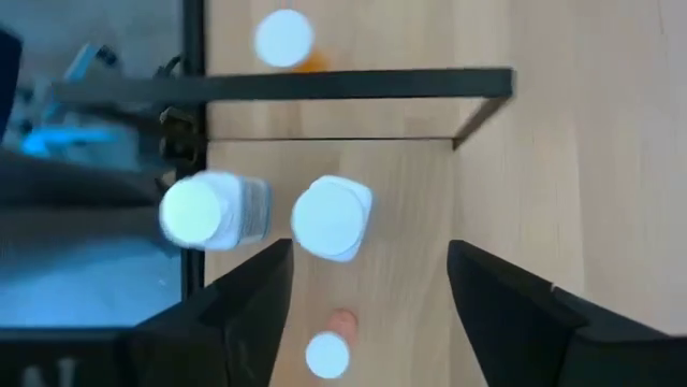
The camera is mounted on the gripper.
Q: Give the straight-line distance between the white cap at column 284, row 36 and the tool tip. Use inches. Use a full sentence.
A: Distance from the claw tips to the white cap at column 284, row 36 is estimated at 8.3 in.
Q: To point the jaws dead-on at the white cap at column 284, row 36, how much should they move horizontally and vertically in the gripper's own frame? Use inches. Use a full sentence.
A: In the gripper's own frame, pointing the fingers straight at the white cap at column 284, row 36 calls for a shift of 2.2 in left and 2.9 in up.
